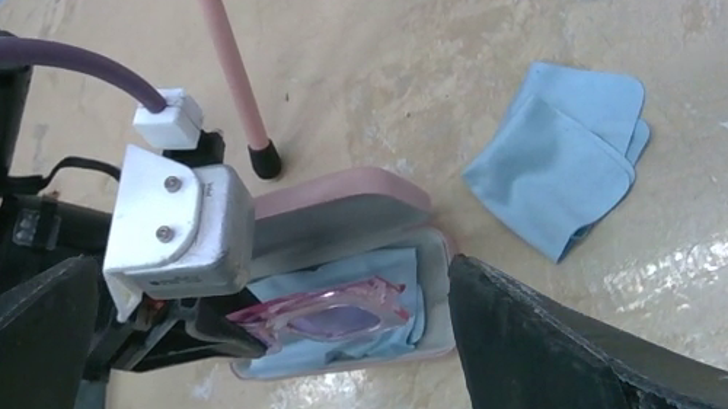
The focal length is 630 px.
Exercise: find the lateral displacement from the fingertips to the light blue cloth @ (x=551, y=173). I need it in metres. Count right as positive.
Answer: +0.138
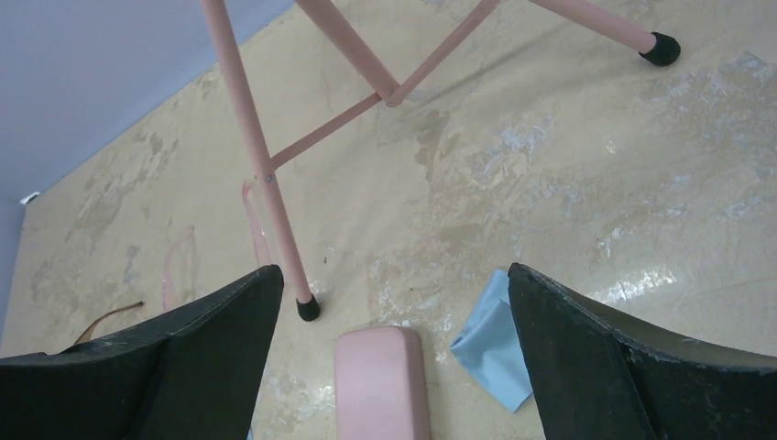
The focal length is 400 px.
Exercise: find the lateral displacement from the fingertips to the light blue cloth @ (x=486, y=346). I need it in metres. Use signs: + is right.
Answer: +0.068
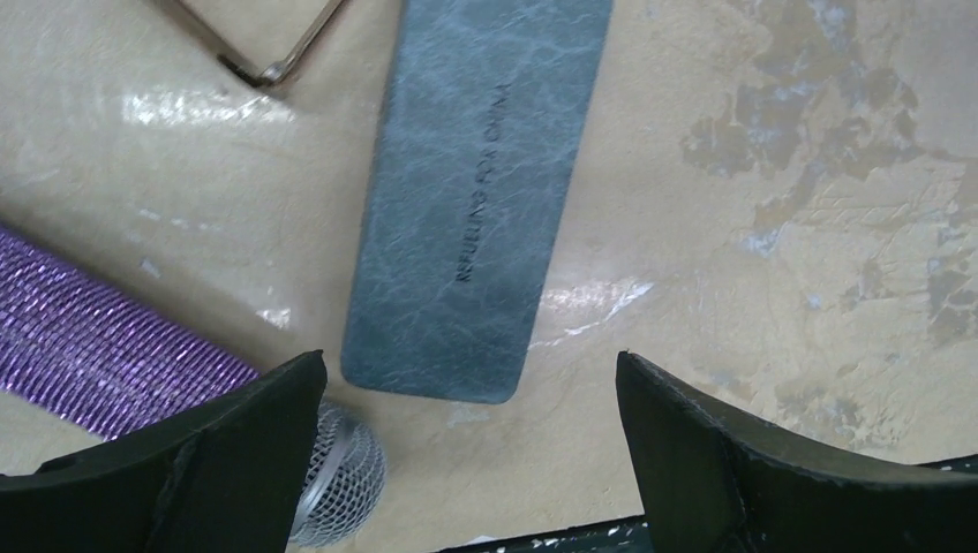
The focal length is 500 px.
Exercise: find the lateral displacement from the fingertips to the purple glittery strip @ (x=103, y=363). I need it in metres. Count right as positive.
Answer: -0.114
